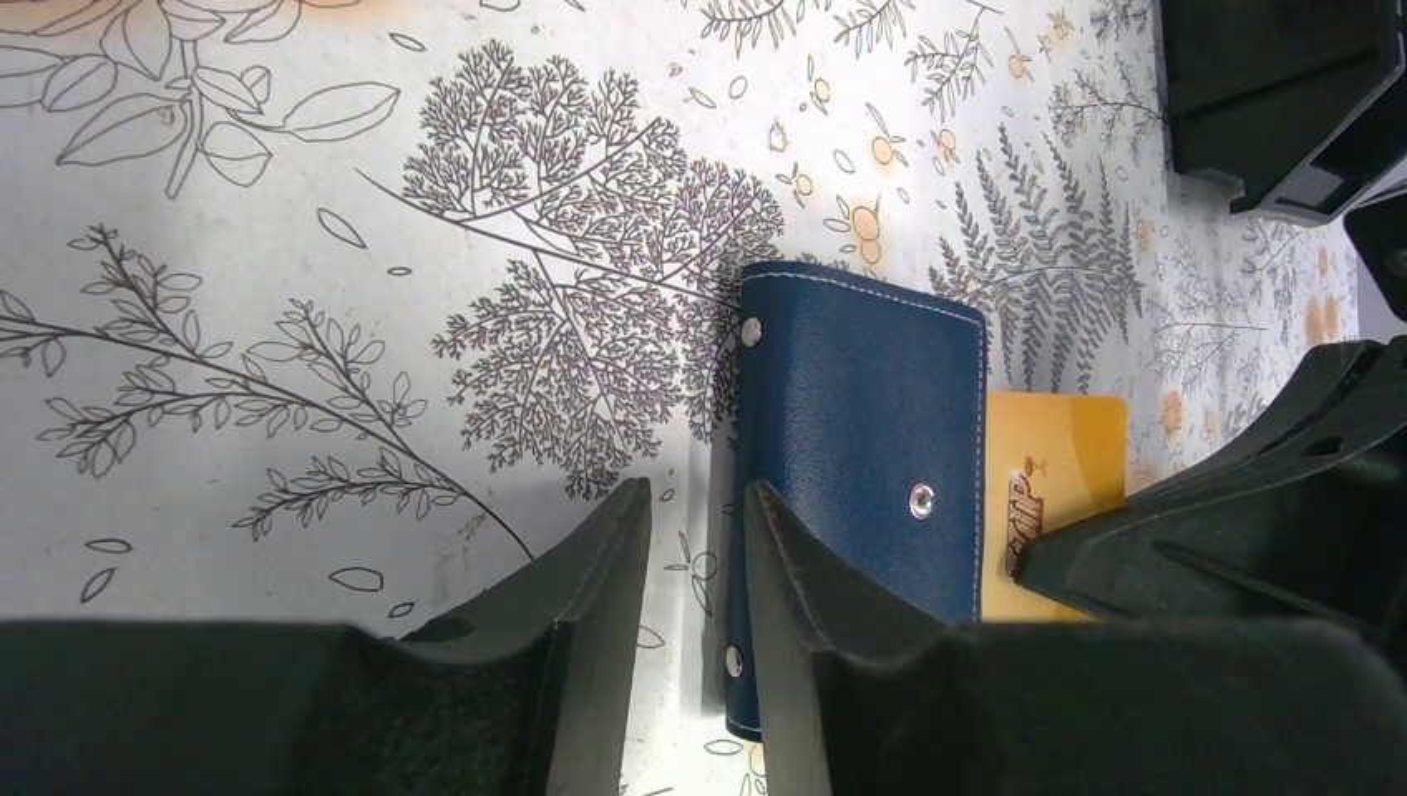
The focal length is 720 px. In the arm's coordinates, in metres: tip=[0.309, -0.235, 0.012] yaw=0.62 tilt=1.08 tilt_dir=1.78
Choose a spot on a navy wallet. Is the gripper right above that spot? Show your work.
Navy wallet: at (861, 388)
Where the gripper would land: (670, 493)
Gap right in the picture ≈ 0.037 m
Gap up in the picture ≈ 0.024 m
Picture right, in the arm's axes = (cos(yaw), sin(yaw)) = (cos(0.62), sin(0.62)) = (0.814, 0.581)
Picture up, in the arm's axes = (-sin(yaw), cos(yaw)) = (-0.581, 0.814)
Move = gap right × picture right + gap up × picture up = 0.037 × (0.814, 0.581) + 0.024 × (-0.581, 0.814) = (0.016, 0.041) m
Goal = tip + move = (0.309, -0.235) + (0.016, 0.041) = (0.325, -0.194) m
Length of the move = √(0.016² + 0.041²) = 0.044 m
Lined up (within 0.02 m)? 0.044 ≥ 0.02, so no
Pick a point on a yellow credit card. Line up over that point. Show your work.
Yellow credit card: at (1052, 431)
Where the gripper would land: (670, 493)
Gap right in the picture ≈ 0.099 m
Gap up in the picture ≈ 0.015 m
Picture right, in the arm's axes = (cos(yaw), sin(yaw)) = (cos(0.62), sin(0.62)) = (0.814, 0.581)
Picture up, in the arm's axes = (-sin(yaw), cos(yaw)) = (-0.581, 0.814)
Move = gap right × picture right + gap up × picture up = 0.099 × (0.814, 0.581) + 0.015 × (-0.581, 0.814) = (0.072, 0.070) m
Goal = tip + move = (0.309, -0.235) + (0.072, 0.070) = (0.381, -0.165) m
Length of the move = √(0.072² + 0.070²) = 0.100 m
Already lined up (within 0.02 m)? 0.100 ≥ 0.02, so no
